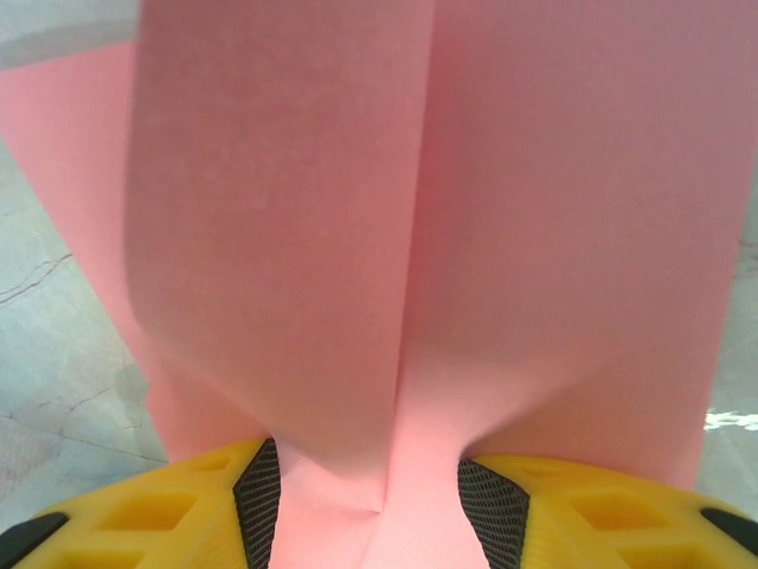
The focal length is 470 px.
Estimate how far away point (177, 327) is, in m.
0.076
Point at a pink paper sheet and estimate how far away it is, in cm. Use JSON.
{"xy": [564, 213], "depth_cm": 6.2}
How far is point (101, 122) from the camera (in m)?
0.061
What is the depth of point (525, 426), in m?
0.077
